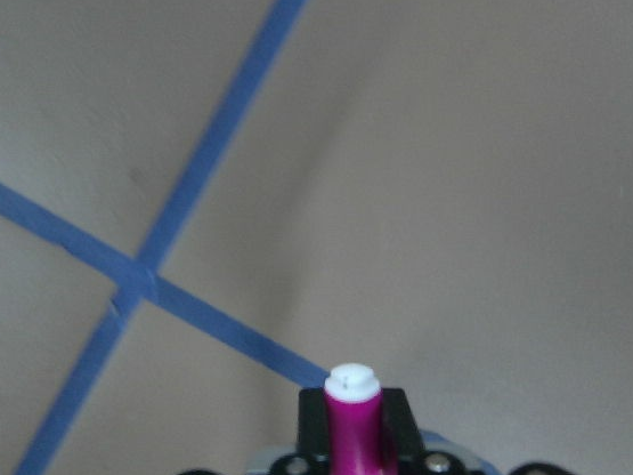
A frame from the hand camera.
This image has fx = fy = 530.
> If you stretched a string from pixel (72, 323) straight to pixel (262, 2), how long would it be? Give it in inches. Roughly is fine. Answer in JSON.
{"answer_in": 5}
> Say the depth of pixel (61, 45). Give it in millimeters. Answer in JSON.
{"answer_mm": 185}
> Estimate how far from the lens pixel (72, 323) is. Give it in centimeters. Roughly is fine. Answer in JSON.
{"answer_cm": 19}
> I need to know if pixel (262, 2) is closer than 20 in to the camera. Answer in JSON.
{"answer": true}
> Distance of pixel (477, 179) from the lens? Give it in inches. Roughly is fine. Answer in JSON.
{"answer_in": 8}
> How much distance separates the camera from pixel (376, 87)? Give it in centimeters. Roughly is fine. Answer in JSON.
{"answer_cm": 19}
